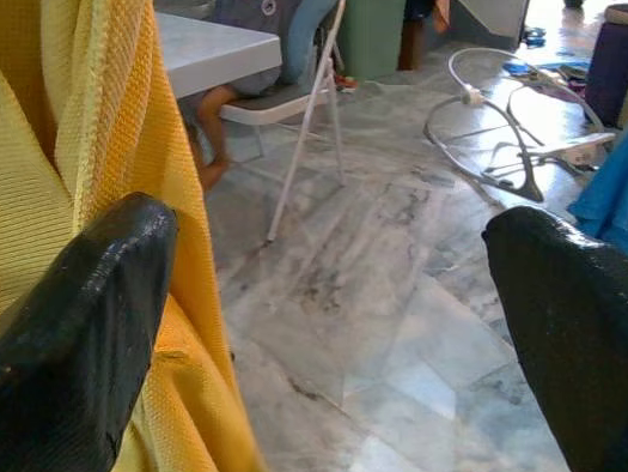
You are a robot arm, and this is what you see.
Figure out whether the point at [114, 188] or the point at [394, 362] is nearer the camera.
The point at [114, 188].

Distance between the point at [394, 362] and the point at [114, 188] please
107.3cm.

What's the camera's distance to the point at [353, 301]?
123.2cm.

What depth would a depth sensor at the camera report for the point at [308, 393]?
105.0cm.

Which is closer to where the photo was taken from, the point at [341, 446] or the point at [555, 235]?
The point at [555, 235].

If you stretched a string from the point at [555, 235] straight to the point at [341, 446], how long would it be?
99.0cm.

